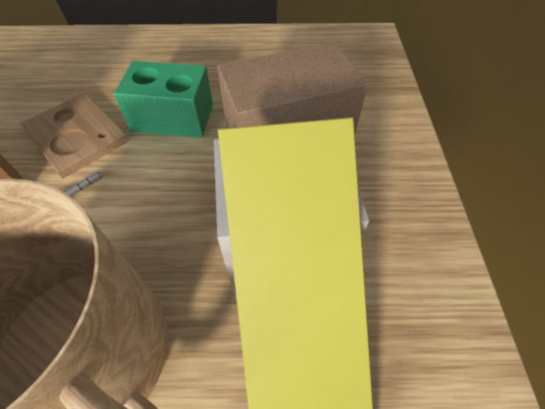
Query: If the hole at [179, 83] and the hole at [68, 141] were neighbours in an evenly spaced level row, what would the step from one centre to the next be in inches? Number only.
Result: 3.9
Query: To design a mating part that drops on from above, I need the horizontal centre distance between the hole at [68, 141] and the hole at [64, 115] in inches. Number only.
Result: 1.4
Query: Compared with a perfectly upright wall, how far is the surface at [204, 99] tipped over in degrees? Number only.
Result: 0
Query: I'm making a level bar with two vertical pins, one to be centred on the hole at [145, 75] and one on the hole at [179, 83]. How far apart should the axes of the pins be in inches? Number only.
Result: 1.2
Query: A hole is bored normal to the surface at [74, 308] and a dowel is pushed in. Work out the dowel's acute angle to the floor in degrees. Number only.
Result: 90
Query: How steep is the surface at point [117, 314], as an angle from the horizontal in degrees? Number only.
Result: 90
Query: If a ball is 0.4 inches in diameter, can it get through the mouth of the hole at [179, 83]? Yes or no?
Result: yes
